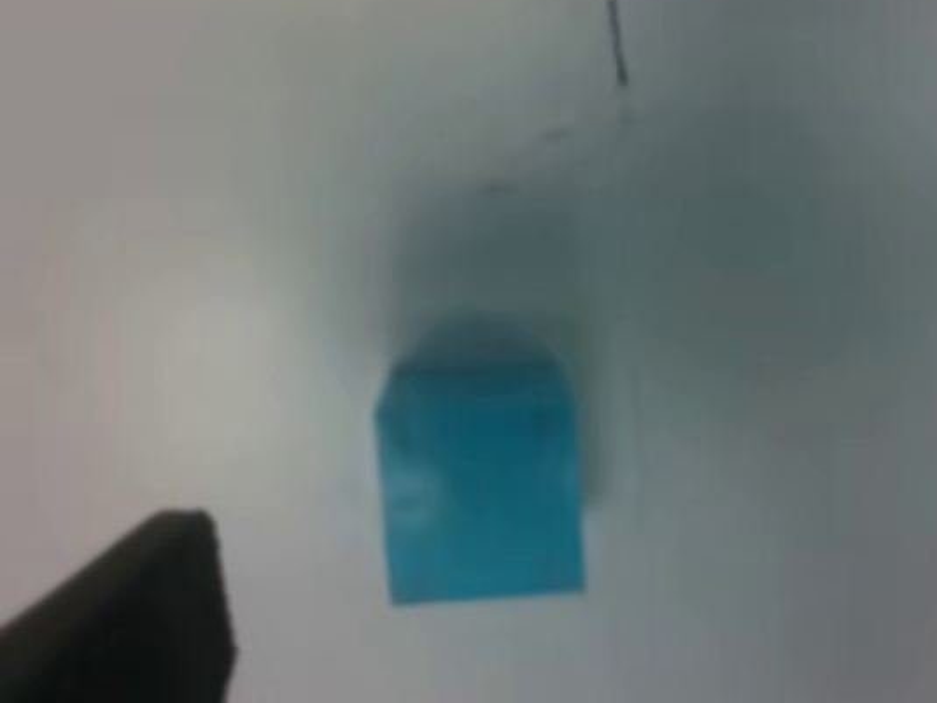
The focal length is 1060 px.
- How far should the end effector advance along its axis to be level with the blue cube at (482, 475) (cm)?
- approx. 8.3 cm
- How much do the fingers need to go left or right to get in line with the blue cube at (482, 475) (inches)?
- left 0.6 in
